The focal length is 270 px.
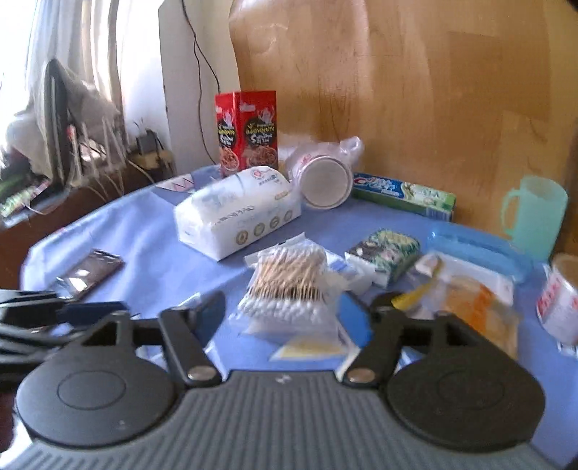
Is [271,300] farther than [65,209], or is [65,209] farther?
[65,209]

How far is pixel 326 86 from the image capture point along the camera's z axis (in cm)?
48.6

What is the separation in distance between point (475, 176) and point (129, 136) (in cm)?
90.5

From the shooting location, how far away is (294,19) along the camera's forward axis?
1.446 ft

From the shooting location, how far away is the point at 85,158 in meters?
0.56

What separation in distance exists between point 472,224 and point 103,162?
86.9 cm

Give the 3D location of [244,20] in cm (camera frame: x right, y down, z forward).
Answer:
(-9.2, -52.3, 51.2)

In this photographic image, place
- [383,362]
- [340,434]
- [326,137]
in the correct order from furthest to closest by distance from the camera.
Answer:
[326,137] → [383,362] → [340,434]

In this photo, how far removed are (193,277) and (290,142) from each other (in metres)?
0.43

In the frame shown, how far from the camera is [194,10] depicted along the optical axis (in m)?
0.56

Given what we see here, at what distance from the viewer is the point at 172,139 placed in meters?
0.69

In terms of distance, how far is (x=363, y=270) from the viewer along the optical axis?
25.4 cm

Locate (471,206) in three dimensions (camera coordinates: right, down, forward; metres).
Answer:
(0.332, -0.043, 0.383)

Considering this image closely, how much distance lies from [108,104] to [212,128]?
14.30 inches

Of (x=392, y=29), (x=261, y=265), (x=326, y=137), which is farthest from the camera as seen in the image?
(x=326, y=137)

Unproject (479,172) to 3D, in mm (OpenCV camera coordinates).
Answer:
(336, -98, 357)

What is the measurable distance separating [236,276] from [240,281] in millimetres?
11

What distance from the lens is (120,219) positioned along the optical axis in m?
0.42

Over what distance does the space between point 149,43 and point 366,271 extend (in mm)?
821

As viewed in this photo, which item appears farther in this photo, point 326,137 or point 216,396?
point 326,137

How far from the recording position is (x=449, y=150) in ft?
1.25

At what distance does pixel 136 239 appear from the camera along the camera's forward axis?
36.0cm

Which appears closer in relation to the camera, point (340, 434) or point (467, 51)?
point (340, 434)
